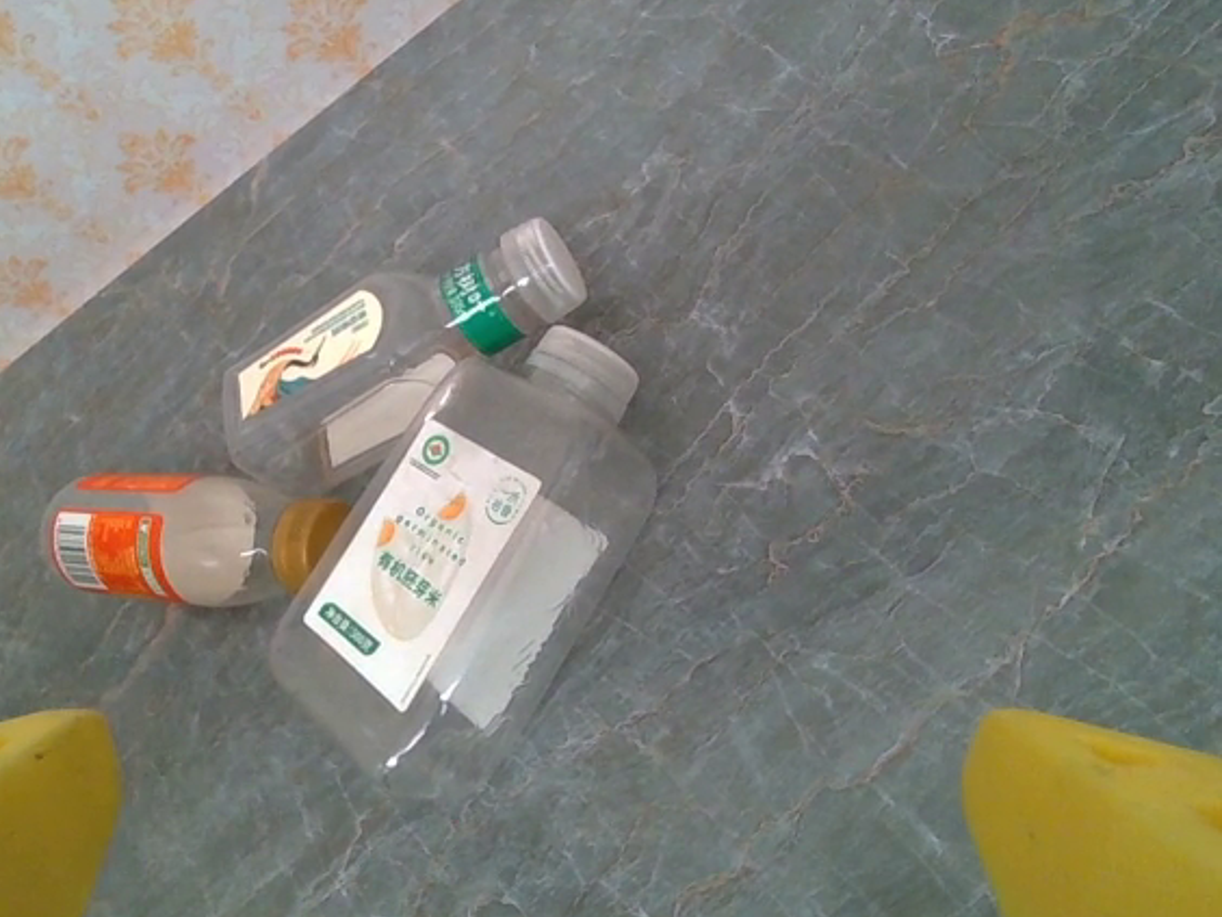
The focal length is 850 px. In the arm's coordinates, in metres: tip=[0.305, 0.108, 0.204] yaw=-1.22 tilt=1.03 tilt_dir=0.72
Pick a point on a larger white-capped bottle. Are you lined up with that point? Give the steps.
Larger white-capped bottle: at (328, 395)
Spot straight below the gripper: (888, 813)
Gap right in the image ≈ -0.176 m
Gap up in the image ≈ 0.157 m
Image right, in the arm's axes = (cos(yaw), sin(yaw)) = (cos(-1.22), sin(-1.22)) = (0.344, -0.939)
Image up, in the arm's axes = (-sin(yaw), cos(yaw)) = (0.939, 0.344)
Move = gap right * image right + gap up * image up = -0.176 * (0.344, -0.939) + 0.157 * (0.939, 0.344) = (0.087, 0.219) m
Goal = tip + move = (0.305, 0.108) + (0.087, 0.219) = (0.392, 0.327) m
Distance to move = sqrt(0.087^2 + 0.219^2) = 0.236 m
Lined up (within 0.02 m)? 0.236 >= 0.02, so no
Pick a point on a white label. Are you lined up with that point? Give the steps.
White label: at (434, 534)
Spot straight below the gripper: (888, 813)
Gap right in the image ≈ -0.122 m
Gap up in the image ≈ 0.091 m
Image right, in the arm's axes = (cos(yaw), sin(yaw)) = (cos(-1.22), sin(-1.22)) = (0.344, -0.939)
Image up, in the arm's axes = (-sin(yaw), cos(yaw)) = (0.939, 0.344)
Move = gap right * image right + gap up * image up = -0.122 * (0.344, -0.939) + 0.091 * (0.939, 0.344) = (0.043, 0.146) m
Goal = tip + move = (0.305, 0.108) + (0.043, 0.146) = (0.348, 0.254) m
Distance to move = sqrt(0.043^2 + 0.146^2) = 0.152 m
Lined up (within 0.02 m)? 0.152 >= 0.02, so no
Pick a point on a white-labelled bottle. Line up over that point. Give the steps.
White-labelled bottle: at (209, 540)
Spot straight below the gripper: (888, 813)
Gap right in the image ≈ -0.243 m
Gap up in the image ≈ 0.110 m
Image right, in the arm's axes = (cos(yaw), sin(yaw)) = (cos(-1.22), sin(-1.22)) = (0.344, -0.939)
Image up, in the arm's axes = (-sin(yaw), cos(yaw)) = (0.939, 0.344)
Move = gap right * image right + gap up * image up = -0.243 * (0.344, -0.939) + 0.110 * (0.939, 0.344) = (0.020, 0.266) m
Goal = tip + move = (0.305, 0.108) + (0.020, 0.266) = (0.325, 0.374) m
Distance to move = sqrt(0.020^2 + 0.266^2) = 0.267 m
Lined up to begin with (within 0.02 m)? 0.267 >= 0.02, so no
